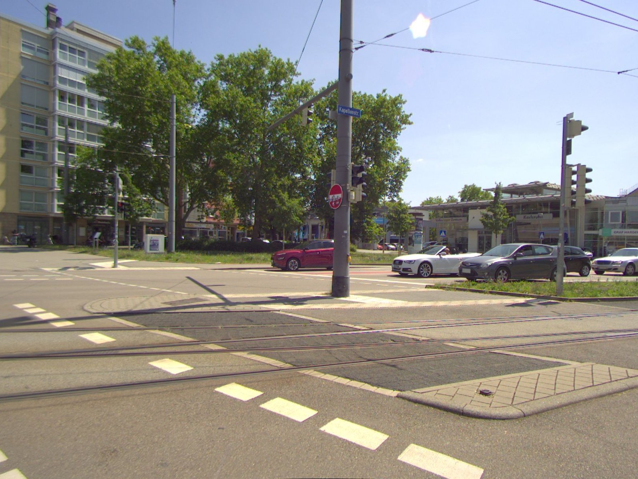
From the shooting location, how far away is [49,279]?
12.1m

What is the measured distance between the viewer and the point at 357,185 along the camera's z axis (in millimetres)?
10048

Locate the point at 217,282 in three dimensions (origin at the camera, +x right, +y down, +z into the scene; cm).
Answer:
(-301, 123, 1171)

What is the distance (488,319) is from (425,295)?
8.09ft

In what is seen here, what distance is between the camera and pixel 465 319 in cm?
727

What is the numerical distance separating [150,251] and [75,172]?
865 inches

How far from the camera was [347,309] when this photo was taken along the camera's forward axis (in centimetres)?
786

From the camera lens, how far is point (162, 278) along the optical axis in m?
13.1

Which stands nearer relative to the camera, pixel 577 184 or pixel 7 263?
pixel 577 184

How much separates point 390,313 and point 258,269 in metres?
11.2

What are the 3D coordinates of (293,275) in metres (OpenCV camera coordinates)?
(-0.97, 1.31, 14.78)

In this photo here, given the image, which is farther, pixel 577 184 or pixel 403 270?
pixel 403 270

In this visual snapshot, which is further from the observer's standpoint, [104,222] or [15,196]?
[104,222]

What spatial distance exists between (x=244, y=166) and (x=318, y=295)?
27799 mm

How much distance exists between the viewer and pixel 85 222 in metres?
48.1

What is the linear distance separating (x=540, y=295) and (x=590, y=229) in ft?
153

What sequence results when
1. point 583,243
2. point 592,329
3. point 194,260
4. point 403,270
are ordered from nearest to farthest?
1. point 592,329
2. point 403,270
3. point 194,260
4. point 583,243

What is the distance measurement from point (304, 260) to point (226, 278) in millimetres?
7084

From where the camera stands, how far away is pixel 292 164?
4142cm

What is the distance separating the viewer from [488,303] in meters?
8.96

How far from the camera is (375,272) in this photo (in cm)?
1709

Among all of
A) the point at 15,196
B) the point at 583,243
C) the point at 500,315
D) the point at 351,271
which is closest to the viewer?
the point at 500,315

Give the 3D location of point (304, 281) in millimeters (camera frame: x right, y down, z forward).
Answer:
(-445, 1296, 12615)
